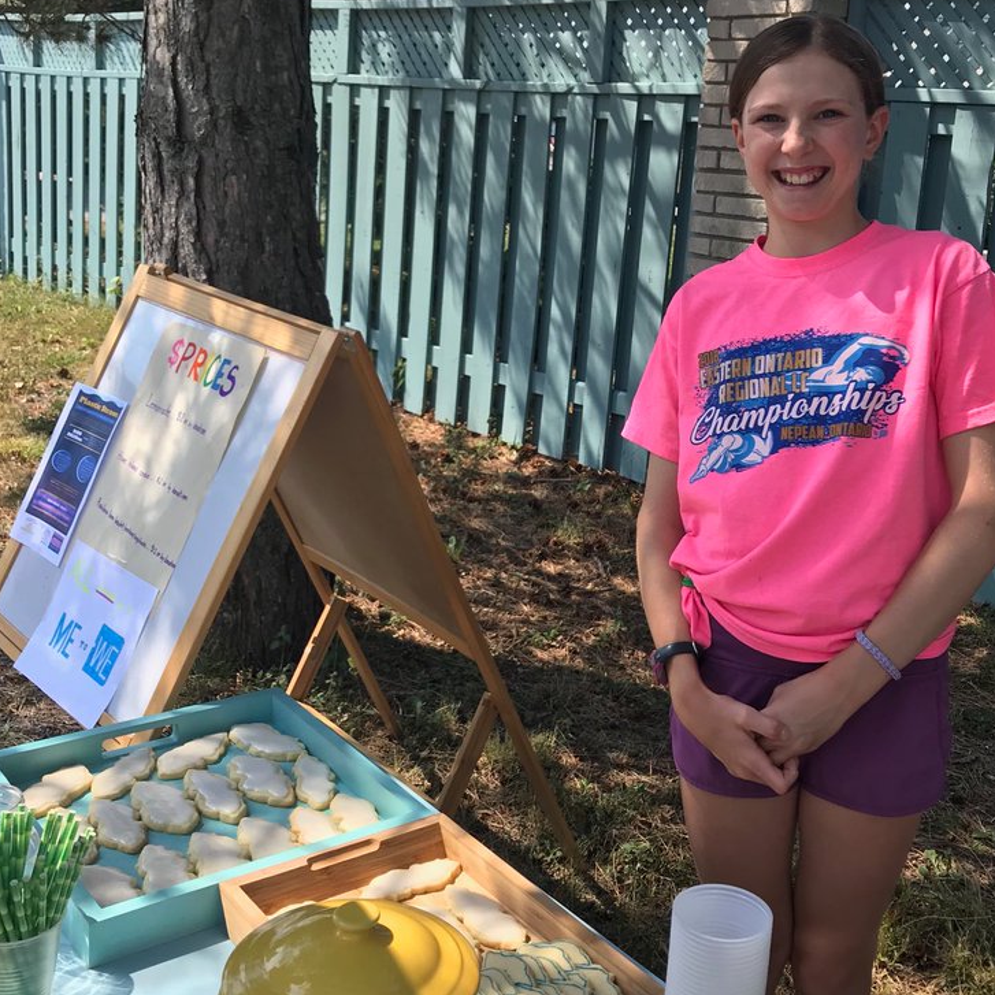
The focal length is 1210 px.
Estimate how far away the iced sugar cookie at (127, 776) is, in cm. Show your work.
Endpoints: (91, 796), (156, 754)
Physical span ≈ 14.5 cm
Apparent span = sqrt((156 - 91)^2 + (796 - 754)^2) = 77 px
Depth = focal length * physical span / apparent span = 1210 * 14.5 / 77 = 227.9 cm
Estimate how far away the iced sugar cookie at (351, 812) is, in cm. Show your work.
Endpoints: (328, 812), (378, 812)
Physical span ≈ 9.1 cm
Apparent span = 378 - 328 = 50 px
Depth = focal length * physical span / apparent span = 1210 * 9.1 / 50 = 220.2 cm
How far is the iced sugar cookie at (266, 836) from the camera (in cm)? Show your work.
Endpoints: (237, 842), (295, 842)
Physical span ≈ 10.2 cm
Apparent span = 295 - 237 = 58 px
Depth = focal length * physical span / apparent span = 1210 * 10.2 / 58 = 212.8 cm
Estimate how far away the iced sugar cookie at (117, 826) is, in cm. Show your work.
Endpoints: (91, 824), (142, 825)
Physical span ≈ 9.0 cm
Apparent span = sqrt((142 - 91)^2 + (825 - 824)^2) = 51 px
Depth = focal length * physical span / apparent span = 1210 * 9.0 / 51 = 213.5 cm
